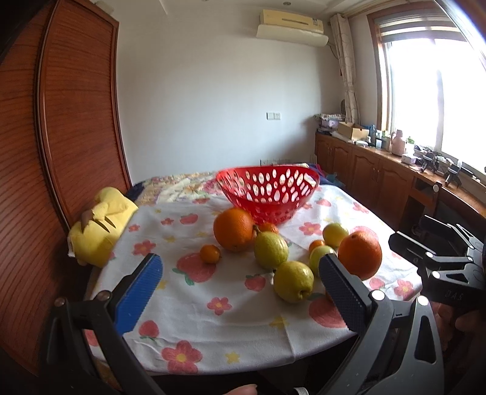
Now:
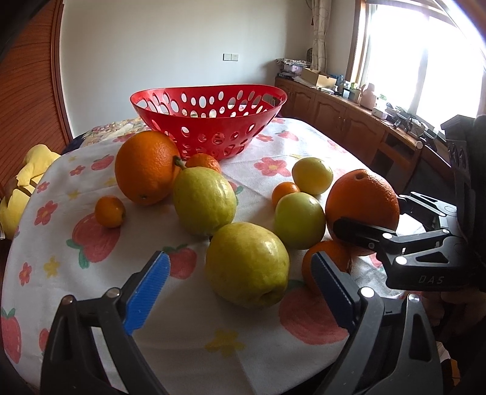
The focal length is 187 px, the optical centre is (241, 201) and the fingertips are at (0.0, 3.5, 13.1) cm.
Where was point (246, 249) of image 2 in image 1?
[294, 270]
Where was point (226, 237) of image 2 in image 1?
[285, 265]
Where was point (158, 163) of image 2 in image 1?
[245, 229]
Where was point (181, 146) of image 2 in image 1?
[253, 216]
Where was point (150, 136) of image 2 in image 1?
[239, 212]
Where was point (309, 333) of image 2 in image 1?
[325, 321]
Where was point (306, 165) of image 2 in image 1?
[330, 228]
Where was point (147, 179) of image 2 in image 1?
[239, 237]
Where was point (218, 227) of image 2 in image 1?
[279, 264]
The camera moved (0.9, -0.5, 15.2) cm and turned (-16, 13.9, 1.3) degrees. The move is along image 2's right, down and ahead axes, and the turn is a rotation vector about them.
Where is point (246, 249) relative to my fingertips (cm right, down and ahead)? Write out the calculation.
In image 1: (294, 270)
Lens distortion: too large to triangulate
Estimated depth ≈ 10.6 cm
Right of the camera = (x - centre x) * depth / focal length = (246 - 241) * 10.6 / 187 = 0.3 cm
Down from the camera = (y - centre y) * depth / focal length = (249 - 201) * 10.6 / 187 = 2.7 cm
From the fingertips = (right, down, depth) - fingertips = (0.3, 2.7, 10.6) - (0.0, 3.5, 13.1) = (0.3, -0.8, -2.5) cm
Would closing now pinch that exact spot? maybe
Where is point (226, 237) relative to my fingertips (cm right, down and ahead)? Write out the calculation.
In image 1: (285, 265)
Lens distortion: too large to triangulate
Estimated depth ≈ 11.3 cm
Right of the camera = (x - centre x) * depth / focal length = (226 - 241) * 11.3 / 187 = -0.9 cm
Down from the camera = (y - centre y) * depth / focal length = (237 - 201) * 11.3 / 187 = 2.2 cm
From the fingertips = (right, down, depth) - fingertips = (-0.9, 2.2, 11.3) - (0.0, 3.5, 13.1) = (-0.9, -1.3, -1.8) cm
Would closing now pinch that exact spot? maybe
